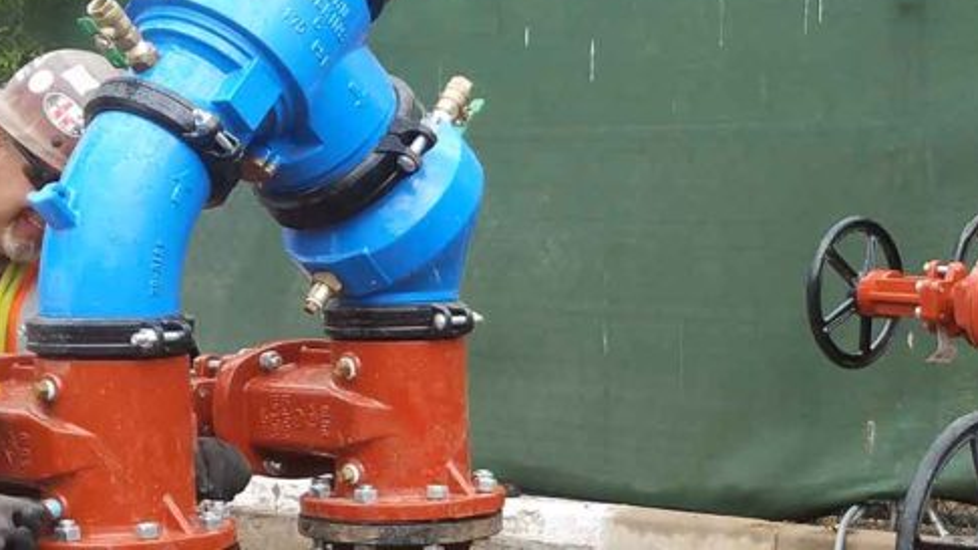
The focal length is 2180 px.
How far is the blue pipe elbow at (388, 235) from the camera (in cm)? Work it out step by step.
Edge pixels: (301, 269), (477, 154)
Actual size ≈ 28.9 cm
Size in pixels = √((477 - 301)² + (269 - 154)²) = 210 px
Distance = focal length × actual size / size in pixels = 2180 × 28.9 / 210 = 300.0 cm
